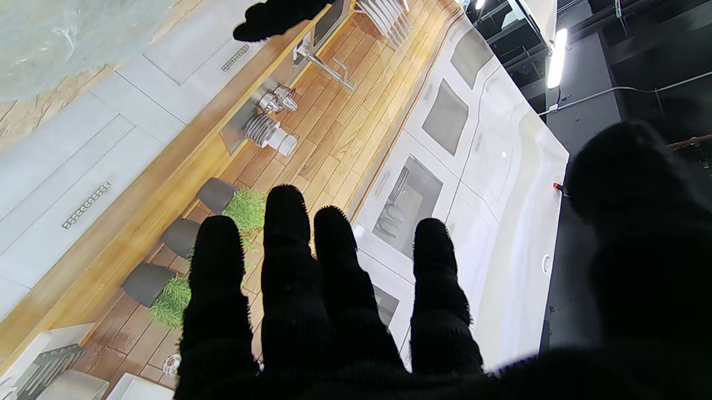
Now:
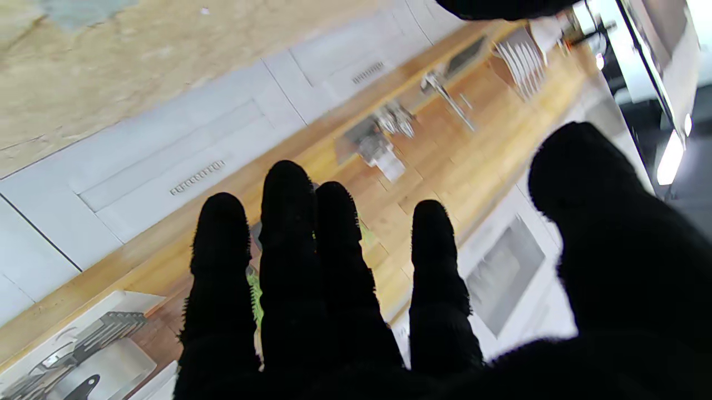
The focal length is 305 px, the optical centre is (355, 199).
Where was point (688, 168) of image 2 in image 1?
[570, 72]
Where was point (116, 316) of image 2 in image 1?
[50, 355]
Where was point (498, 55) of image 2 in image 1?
[360, 12]
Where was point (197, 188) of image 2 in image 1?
[90, 215]
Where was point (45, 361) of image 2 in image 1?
out of view
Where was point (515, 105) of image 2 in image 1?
[387, 56]
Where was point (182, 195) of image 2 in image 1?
[76, 226]
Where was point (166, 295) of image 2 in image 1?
[94, 321]
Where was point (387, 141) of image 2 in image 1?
[273, 119]
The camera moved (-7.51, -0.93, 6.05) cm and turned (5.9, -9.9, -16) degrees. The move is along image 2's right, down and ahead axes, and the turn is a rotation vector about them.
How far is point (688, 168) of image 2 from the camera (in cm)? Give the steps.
Match in image 1: (570, 72)
Lens distortion: too large to triangulate
Estimated depth: about 303.0 cm
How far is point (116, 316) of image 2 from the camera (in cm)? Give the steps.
Match in image 1: (50, 355)
Lens distortion: too large to triangulate
Estimated depth: about 37.0 cm
